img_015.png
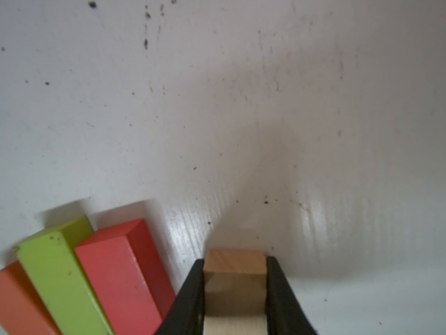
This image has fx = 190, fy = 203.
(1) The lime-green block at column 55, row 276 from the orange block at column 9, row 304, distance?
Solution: It's about 3.3 centimetres.
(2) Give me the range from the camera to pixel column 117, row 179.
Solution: The depth is 9.9 centimetres.
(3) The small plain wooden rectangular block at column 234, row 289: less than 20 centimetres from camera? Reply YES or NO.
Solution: YES.
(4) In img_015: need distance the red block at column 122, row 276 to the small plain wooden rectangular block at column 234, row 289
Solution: About 5.4 centimetres.
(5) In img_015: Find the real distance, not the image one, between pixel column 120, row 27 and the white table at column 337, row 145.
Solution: The distance is about 11.0 centimetres.
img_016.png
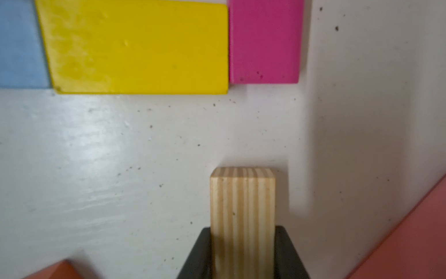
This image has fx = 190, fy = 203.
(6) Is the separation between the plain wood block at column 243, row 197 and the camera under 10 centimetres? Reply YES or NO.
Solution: YES.
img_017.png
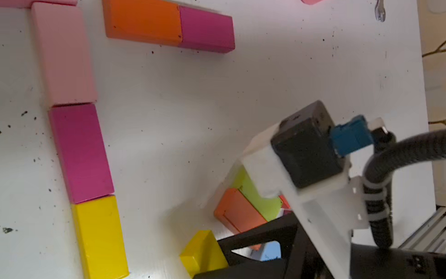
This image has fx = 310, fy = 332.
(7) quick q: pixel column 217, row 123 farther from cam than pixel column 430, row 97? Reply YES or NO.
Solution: NO.
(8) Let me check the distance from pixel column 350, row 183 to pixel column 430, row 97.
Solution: Looks like 67.5 centimetres.
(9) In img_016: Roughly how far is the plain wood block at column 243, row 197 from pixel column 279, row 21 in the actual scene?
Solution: Best guess: 6.9 centimetres.
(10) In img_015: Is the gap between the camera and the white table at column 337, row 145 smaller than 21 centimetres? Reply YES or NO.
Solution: YES.
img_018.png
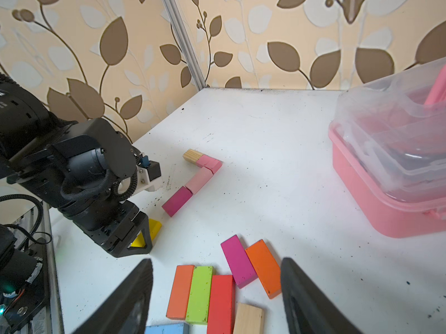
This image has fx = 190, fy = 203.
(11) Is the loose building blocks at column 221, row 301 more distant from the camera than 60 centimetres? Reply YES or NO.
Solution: NO.
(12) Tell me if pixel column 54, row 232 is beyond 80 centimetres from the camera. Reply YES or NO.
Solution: NO.
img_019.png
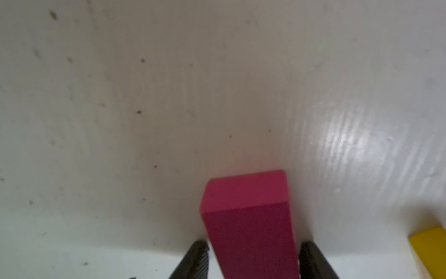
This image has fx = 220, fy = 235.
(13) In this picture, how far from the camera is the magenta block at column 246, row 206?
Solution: Somewhere near 6.8 centimetres.
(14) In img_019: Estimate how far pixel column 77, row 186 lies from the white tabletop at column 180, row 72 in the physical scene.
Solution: It's about 6.1 centimetres.
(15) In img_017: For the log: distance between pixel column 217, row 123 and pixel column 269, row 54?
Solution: That's roughly 11.0 centimetres.
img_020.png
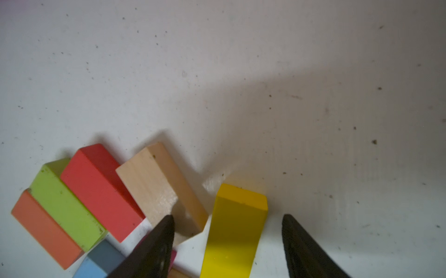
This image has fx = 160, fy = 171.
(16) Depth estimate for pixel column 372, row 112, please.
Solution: 8.6 centimetres, roughly.
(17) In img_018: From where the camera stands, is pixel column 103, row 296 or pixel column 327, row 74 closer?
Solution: Looks like pixel column 103, row 296.
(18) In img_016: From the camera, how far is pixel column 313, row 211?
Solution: Around 11.8 centimetres.
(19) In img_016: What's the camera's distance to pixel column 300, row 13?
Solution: I'd say 7.3 centimetres.
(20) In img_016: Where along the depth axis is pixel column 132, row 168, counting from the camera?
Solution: Estimated at 9.9 centimetres.
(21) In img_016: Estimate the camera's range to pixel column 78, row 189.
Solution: About 9.9 centimetres from the camera.
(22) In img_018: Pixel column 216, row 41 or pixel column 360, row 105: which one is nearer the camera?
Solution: Pixel column 360, row 105 is nearer.
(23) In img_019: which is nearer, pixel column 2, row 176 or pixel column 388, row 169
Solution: Closer: pixel column 388, row 169
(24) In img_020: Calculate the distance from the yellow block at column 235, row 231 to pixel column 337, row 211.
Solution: Straight line: 6.4 centimetres.
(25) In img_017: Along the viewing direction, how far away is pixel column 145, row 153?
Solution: Close to 24.8 centimetres.
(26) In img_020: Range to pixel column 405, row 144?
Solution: It's roughly 8.6 centimetres from the lens.
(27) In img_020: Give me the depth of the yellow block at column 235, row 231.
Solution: The camera is 9.0 centimetres from the yellow block at column 235, row 231.
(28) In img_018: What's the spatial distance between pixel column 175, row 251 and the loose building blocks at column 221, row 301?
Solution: Around 11.8 centimetres, point to point.
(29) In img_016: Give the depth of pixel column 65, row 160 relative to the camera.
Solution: 9.4 centimetres or so.
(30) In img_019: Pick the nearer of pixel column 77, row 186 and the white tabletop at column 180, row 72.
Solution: The white tabletop at column 180, row 72 sits closer.
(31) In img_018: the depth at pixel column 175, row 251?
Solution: Estimated at 32.1 centimetres.
